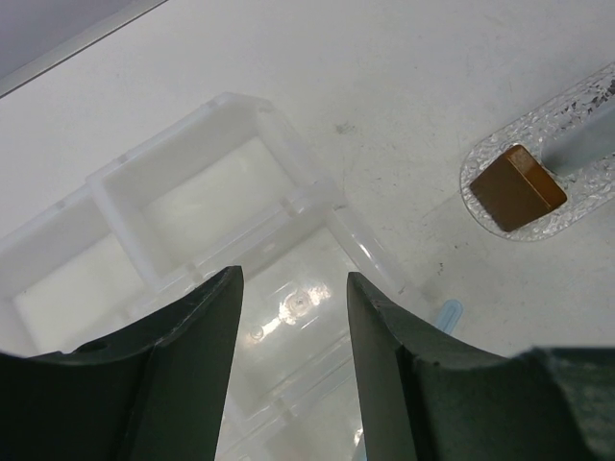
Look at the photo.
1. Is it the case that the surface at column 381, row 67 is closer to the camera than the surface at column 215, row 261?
No.
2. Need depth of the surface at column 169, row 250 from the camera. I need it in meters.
0.377
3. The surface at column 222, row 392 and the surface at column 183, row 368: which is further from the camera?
surface at column 222, row 392
